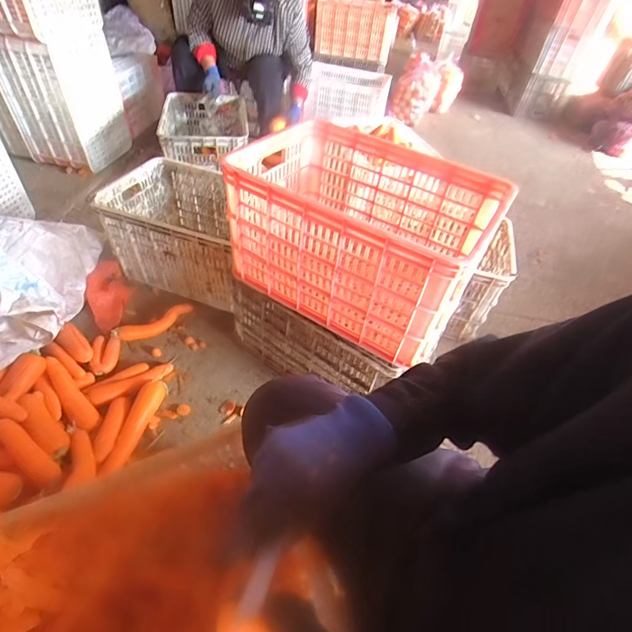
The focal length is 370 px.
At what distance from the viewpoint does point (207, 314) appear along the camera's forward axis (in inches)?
48.87

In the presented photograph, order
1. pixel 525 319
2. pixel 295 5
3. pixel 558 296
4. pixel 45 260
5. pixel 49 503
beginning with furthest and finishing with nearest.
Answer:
pixel 295 5
pixel 558 296
pixel 525 319
pixel 45 260
pixel 49 503

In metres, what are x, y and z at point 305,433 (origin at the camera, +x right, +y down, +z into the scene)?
(-0.008, 0.099, 0.310)

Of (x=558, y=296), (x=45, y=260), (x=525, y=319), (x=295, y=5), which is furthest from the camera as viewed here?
(x=295, y=5)

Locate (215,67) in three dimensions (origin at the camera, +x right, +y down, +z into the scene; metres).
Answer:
(-0.569, -1.412, 2.088)

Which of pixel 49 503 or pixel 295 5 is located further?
pixel 295 5

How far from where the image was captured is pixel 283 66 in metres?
2.17

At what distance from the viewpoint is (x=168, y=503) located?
63.1 cm

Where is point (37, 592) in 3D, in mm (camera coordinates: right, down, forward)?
(-361, 358, 477)

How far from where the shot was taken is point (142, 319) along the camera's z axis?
1.22 metres

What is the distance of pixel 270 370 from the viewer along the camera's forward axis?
1092mm

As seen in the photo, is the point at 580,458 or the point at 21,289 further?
the point at 21,289

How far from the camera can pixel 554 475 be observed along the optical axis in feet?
0.90

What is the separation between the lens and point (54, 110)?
5.707 feet

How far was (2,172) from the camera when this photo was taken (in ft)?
4.56

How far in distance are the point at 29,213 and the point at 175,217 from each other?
0.60m

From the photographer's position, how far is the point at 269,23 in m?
1.86

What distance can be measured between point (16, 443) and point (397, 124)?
2105 millimetres

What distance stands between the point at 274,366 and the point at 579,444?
34.70 inches

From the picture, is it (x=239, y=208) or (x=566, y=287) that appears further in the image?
(x=566, y=287)

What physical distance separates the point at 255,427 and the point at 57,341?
803 mm

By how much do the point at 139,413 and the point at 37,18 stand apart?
5.721ft

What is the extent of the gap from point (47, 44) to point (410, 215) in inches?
70.15
